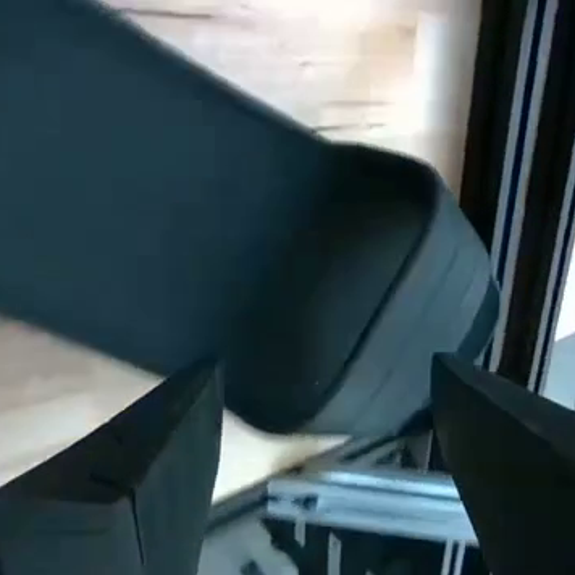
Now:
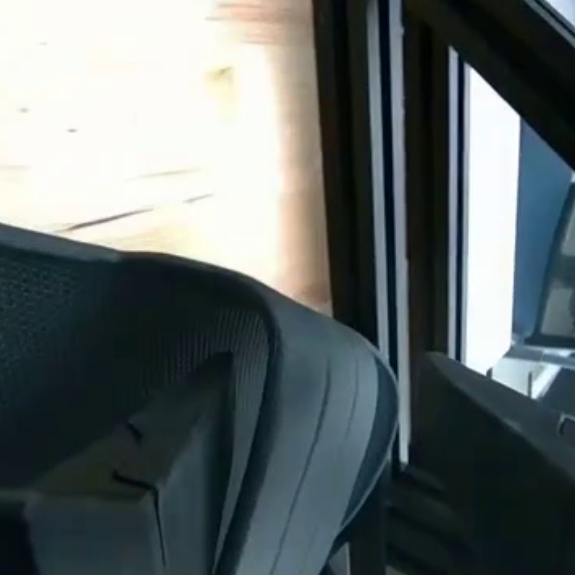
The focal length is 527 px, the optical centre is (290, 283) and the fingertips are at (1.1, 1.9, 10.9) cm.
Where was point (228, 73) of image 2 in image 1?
[413, 31]
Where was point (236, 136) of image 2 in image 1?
[409, 81]
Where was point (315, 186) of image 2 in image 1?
[460, 129]
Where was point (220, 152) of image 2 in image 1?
[396, 92]
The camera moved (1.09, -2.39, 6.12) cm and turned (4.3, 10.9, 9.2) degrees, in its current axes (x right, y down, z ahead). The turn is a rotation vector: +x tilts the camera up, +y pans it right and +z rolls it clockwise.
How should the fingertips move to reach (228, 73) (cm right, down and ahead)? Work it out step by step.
In image 1: (413, 31)
Lens distortion: small
Corrected for the turn = (413, 31) rotated by (-4.3, -10.9, -9.2) degrees = (272, 74)
Parallax in x = 272 - 228 = 44 px
Pixels from centre = 272 - 290 = -18 px
Depth = (focal length * move right - pixels from centre * move ahead) / parallax = (527 * 1.09 - (-18) * 6.12) / 44 = (574.43 - (-110.16)) / 44 = 684.59 / 44 = 15.6 cm
Right of the camera = (x - centre x) * depth / focal length = (228 - 290) * 15.6 / 527 = -1.8 cm
Down from the camera = (y - centre y) * depth / focal length = (73 - 283) * 15.6 / 527 = -6.2 cm
From the fingertips = (right, down, depth) - fingertips = (-1.8, -6.2, 15.6) - (1.1, 1.9, 10.9) = (-2.9, -8.1, 4.7) cm
Would closing now pinch that exact spot? no
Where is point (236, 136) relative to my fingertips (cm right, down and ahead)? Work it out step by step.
In image 1: (409, 81)
Lens distortion: small
Corrected for the turn = (409, 81) rotated by (-4.3, -10.9, -9.2) degrees = (276, 121)
Parallax in x = 276 - 236 = 40 px
Pixels from centre = 276 - 290 = -14 px
Depth = (focal length * move right - pixels from centre * move ahead) / parallax = (527 * 1.09 - (-14) * 6.12) / 40 = (574.43 - (-85.68)) / 40 = 660.11 / 40 = 16.5 cm
Right of the camera = (x - centre x) * depth / focal length = (236 - 290) * 16.5 / 527 = -1.7 cm
Down from the camera = (y - centre y) * depth / focal length = (136 - 283) * 16.5 / 527 = -4.6 cm
From the fingertips = (right, down, depth) - fingertips = (-1.7, -4.6, 16.5) - (1.1, 1.9, 10.9) = (-2.8, -6.5, 5.6) cm
Would closing now pinch that exact spot? no
